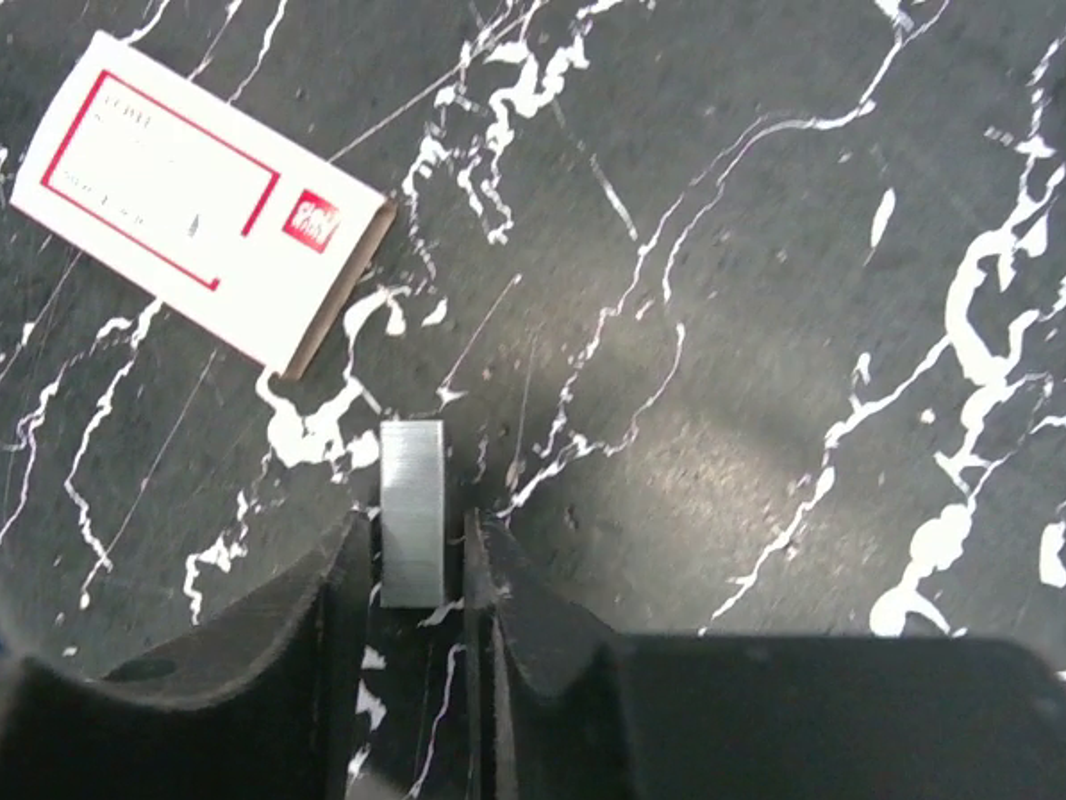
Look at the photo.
Teleop here, how wide is the small white box so I can set the jaws?
Options: 4 cm | 2 cm | 14 cm | 7 cm

4 cm

Next: overall length of the small white box.
Options: 42 cm | 13 cm | 23 cm | 7 cm

7 cm

How far is the red label seen at (313, 215) from the small white box seen at (215, 213)? Give it in cm. No need to be exact.

2 cm

Tell me the distance from the camera to the small white box.
Options: 2 cm | 3 cm | 15 cm | 7 cm

15 cm

